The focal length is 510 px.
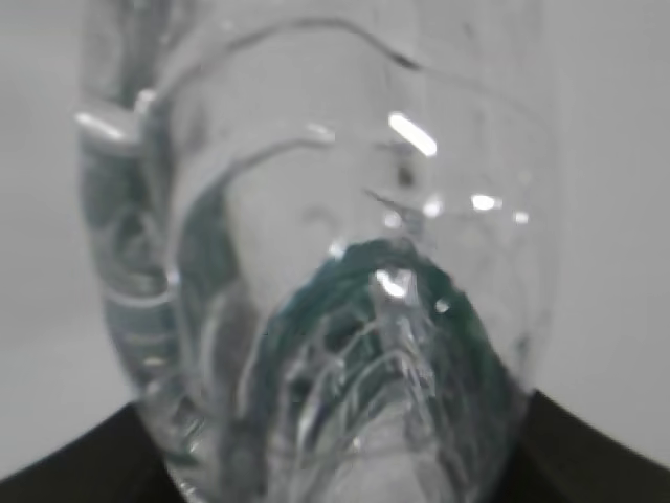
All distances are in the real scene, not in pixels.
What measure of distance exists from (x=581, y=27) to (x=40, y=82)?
34.7 centimetres

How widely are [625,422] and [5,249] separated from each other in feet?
1.279

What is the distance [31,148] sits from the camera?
0.269m

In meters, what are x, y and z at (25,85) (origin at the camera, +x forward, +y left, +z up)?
(0.261, 0.157, 0.074)

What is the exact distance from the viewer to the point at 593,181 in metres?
0.360

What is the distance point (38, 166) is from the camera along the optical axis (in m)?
0.273

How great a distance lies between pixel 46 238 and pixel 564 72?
35.2cm

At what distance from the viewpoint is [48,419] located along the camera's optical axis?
308 mm

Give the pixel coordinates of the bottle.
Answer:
(335,263)

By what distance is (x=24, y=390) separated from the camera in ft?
0.959

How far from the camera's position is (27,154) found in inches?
10.54

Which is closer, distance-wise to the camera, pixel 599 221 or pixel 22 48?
pixel 22 48

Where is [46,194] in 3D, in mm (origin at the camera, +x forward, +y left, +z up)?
(279, 157, 21)

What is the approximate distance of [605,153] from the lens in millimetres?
358

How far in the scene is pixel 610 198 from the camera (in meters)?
0.356

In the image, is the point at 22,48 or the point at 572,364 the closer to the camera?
the point at 22,48

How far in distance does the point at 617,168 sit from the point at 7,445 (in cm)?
41.5
